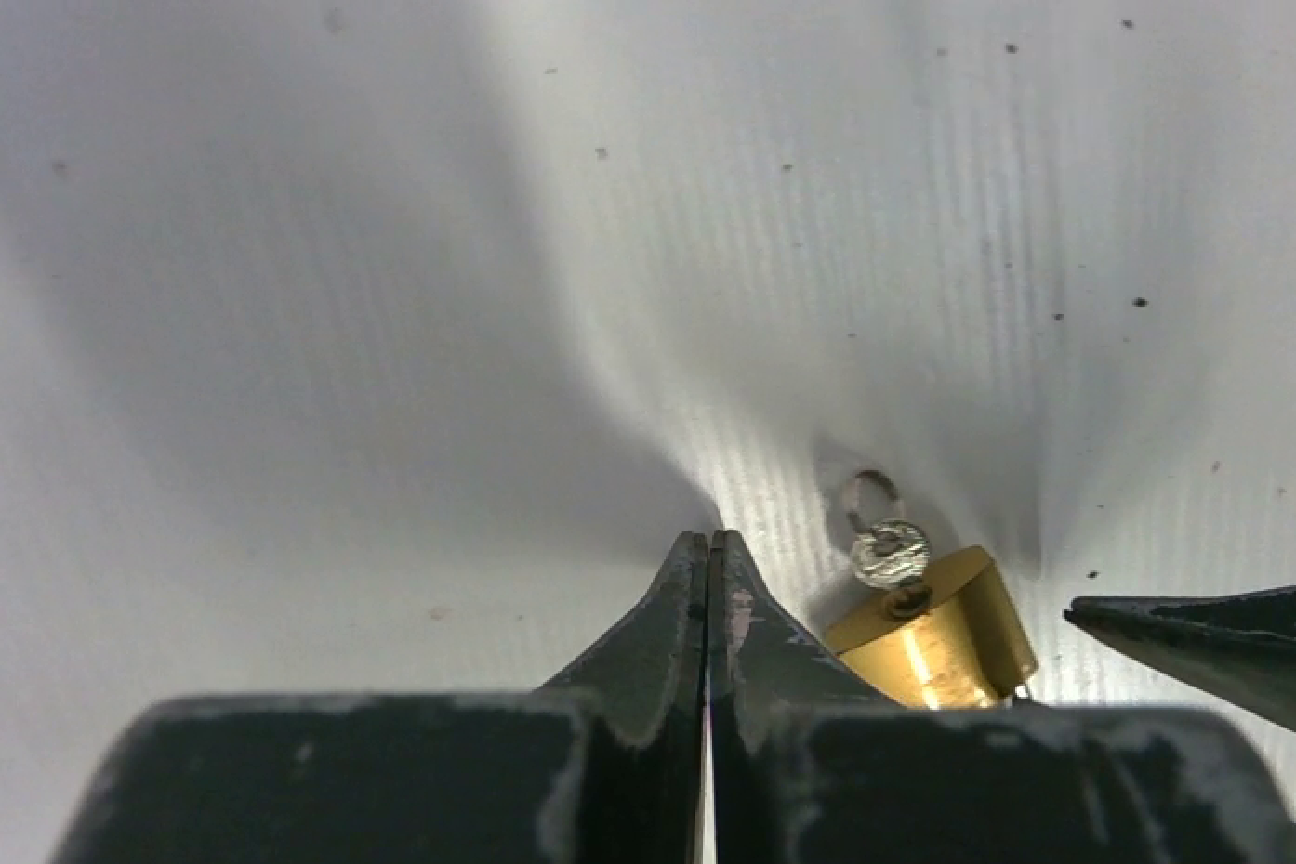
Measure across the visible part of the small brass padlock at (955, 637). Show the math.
Real size ≈ 4.2 cm
Edge pixels: (853, 562), (1024, 688)
Apparent size = √((1024 - 853)² + (688 - 562)²) = 212 px
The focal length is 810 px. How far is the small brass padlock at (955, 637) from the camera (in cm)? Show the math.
Distance from the camera = focal length · real size / apparent size = 810 · 4.2 / 212 = 16.0 cm
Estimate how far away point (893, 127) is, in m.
0.137
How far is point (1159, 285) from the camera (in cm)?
15.7
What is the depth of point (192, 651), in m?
0.136
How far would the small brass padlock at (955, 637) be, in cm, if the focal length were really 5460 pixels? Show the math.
Distance from the camera = focal length · real size / apparent size = 5460 · 4.2 / 212 = 108.2 cm
